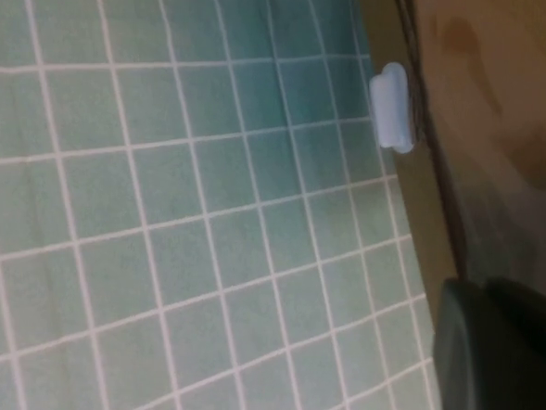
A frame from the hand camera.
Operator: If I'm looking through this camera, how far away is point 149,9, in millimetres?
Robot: about 369 millimetres
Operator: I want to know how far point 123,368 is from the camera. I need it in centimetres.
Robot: about 31.8 centimetres
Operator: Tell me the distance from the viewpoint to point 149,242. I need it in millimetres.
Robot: about 340 millimetres
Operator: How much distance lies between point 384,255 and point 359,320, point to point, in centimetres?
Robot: about 6.0 centimetres
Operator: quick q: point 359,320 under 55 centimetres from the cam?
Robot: yep
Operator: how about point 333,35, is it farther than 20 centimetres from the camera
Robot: yep
